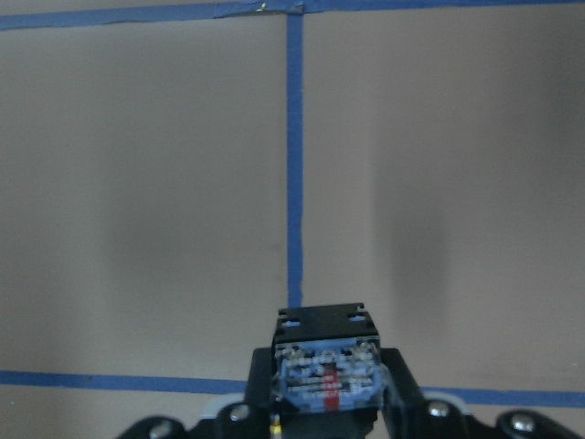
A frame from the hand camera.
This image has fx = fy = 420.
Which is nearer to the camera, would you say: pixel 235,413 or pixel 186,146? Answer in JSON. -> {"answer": "pixel 235,413"}
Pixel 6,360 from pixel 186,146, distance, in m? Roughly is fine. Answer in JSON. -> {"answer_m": 0.19}
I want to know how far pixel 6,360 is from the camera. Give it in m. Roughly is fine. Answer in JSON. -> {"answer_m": 0.29}
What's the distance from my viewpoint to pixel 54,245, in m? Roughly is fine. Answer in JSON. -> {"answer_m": 0.28}
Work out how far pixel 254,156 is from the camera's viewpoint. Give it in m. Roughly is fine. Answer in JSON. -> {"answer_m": 0.26}
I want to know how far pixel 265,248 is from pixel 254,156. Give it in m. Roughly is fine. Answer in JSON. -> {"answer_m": 0.06}
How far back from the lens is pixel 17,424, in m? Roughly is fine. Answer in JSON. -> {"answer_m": 0.29}
